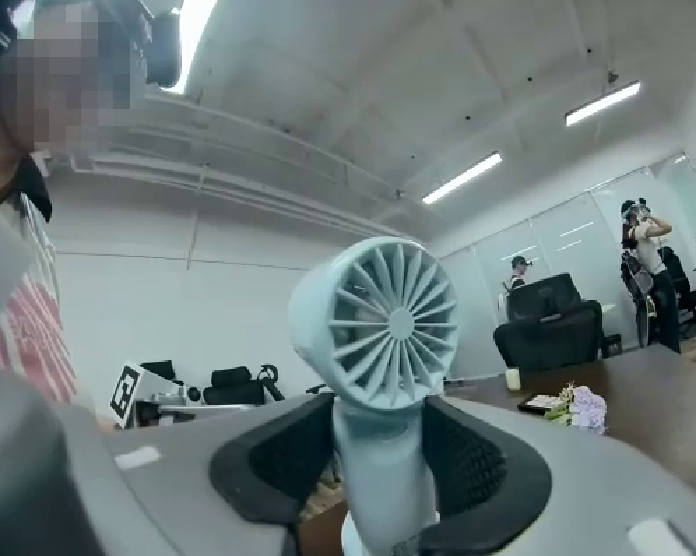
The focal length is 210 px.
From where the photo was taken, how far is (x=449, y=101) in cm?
218.3

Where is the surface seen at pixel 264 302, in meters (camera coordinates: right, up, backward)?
(-0.919, -0.261, -2.299)

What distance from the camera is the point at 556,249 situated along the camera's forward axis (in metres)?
2.250

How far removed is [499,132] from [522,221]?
1.471 metres

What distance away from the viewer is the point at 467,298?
3372mm

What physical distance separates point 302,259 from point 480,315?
300.0cm

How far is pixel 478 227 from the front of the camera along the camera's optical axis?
130.32 inches

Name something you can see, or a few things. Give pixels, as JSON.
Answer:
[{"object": "pale blue fan", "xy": [378, 326]}]

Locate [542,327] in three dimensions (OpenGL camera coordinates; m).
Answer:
(0.827, -0.206, -0.665)

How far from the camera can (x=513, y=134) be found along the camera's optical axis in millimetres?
2393

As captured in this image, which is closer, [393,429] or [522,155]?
[393,429]

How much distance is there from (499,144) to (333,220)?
2.953 metres

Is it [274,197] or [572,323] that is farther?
[274,197]

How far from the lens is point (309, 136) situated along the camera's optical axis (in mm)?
2644

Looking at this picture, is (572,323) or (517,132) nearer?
(572,323)

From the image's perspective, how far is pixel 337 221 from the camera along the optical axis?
2.856 meters

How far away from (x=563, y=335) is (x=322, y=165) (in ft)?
11.064

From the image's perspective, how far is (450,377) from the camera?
3.413 metres
